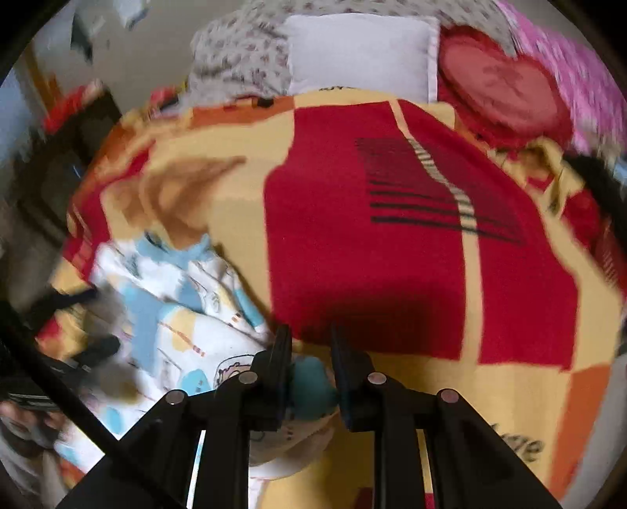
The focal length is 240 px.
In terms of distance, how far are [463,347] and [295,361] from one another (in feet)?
0.320

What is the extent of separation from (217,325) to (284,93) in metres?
0.637

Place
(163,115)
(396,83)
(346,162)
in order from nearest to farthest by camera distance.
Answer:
1. (346,162)
2. (396,83)
3. (163,115)

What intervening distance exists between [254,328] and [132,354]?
137 mm

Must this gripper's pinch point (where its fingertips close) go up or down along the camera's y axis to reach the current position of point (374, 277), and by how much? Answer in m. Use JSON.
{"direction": "up", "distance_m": 0.032}

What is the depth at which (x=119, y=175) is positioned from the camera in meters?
0.284

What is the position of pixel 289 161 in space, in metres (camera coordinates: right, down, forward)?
(-0.017, -0.093, 0.193)

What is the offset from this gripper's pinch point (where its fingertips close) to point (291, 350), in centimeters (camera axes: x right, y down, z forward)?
(-0.9, -0.1, -2.8)

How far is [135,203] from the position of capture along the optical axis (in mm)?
192

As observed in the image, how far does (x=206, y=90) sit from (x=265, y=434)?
0.858 metres

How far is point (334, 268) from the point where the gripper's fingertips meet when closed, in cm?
4.2

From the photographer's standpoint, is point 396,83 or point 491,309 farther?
point 396,83

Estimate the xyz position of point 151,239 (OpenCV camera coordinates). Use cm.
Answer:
(-15.0, -2.9, 19.2)

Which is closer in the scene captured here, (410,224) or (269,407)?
(269,407)

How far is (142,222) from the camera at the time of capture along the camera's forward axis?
0.656 ft

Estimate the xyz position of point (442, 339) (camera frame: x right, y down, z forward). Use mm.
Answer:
(77, 41, 120)

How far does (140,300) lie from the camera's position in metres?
0.176

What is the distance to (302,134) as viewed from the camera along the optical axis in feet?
0.821

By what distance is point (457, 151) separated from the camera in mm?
191

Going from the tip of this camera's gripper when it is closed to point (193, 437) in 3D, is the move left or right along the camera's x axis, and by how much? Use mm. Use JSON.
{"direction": "left", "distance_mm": 40}

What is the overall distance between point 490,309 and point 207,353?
17.9 cm

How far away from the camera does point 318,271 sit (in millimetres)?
146

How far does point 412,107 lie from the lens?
0.735 ft

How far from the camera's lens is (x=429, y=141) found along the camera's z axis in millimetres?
209

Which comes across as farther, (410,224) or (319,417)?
(410,224)

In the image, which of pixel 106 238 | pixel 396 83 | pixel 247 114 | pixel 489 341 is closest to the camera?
pixel 489 341

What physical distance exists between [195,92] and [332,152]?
0.714 metres
